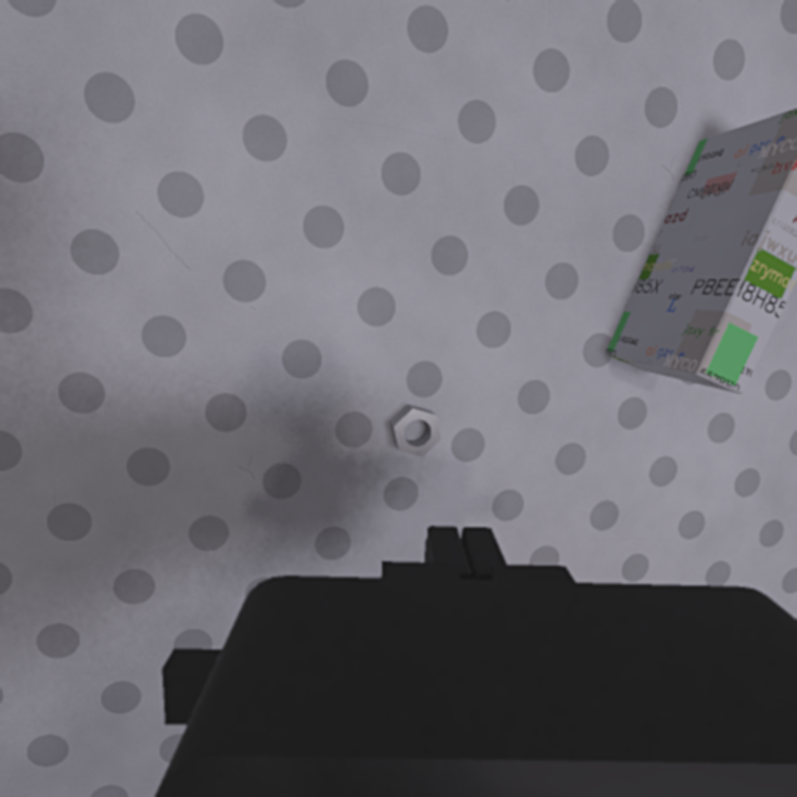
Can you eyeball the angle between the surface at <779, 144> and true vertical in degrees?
0°

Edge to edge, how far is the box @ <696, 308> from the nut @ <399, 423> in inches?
3.5 inches

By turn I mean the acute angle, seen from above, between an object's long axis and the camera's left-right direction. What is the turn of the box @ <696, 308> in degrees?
68°

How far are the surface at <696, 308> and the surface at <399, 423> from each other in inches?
4.9 inches

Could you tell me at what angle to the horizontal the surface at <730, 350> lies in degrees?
0°

